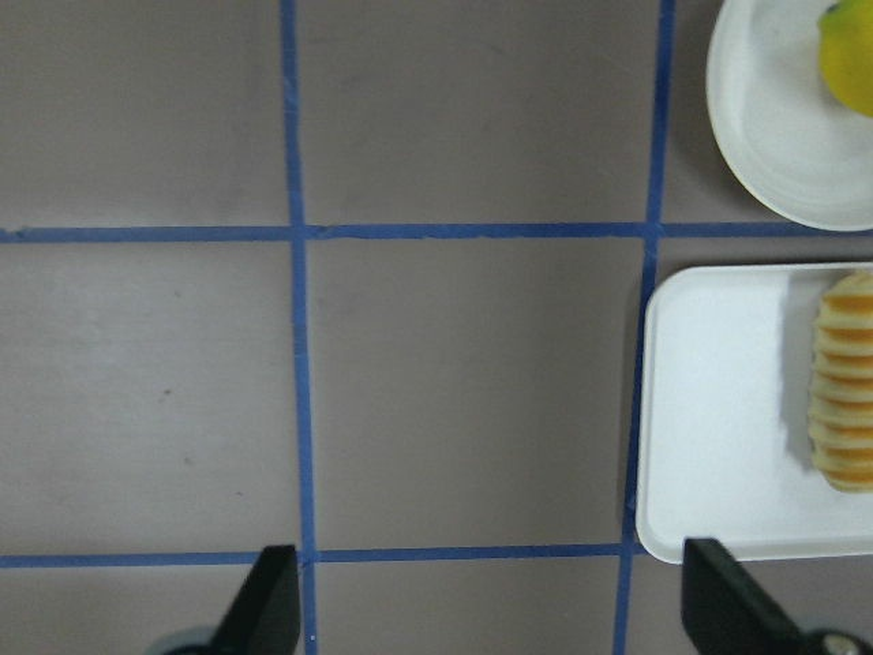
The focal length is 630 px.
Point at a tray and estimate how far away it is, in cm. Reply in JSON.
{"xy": [729, 474], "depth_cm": 46.7}
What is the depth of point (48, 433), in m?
0.45
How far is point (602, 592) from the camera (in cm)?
48.6
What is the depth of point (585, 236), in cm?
42.9
